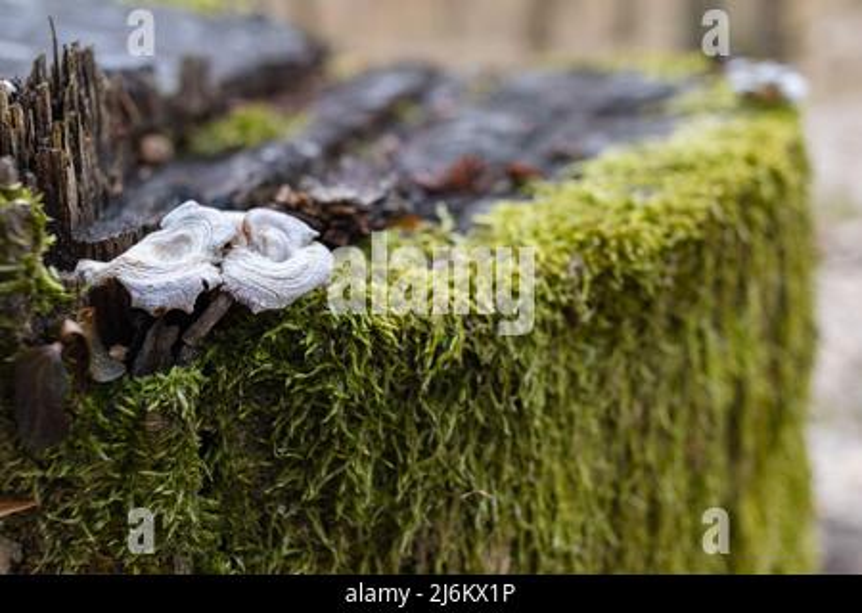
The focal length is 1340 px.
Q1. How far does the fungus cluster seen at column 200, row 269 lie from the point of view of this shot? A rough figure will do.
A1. About 28 cm.

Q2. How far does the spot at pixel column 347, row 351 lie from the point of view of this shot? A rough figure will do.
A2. About 30 cm.

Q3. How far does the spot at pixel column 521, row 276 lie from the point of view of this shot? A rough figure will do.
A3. About 33 cm.

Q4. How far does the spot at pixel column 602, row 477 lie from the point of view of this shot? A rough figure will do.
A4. About 37 cm.

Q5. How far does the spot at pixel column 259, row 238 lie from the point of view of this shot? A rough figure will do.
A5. About 29 cm.

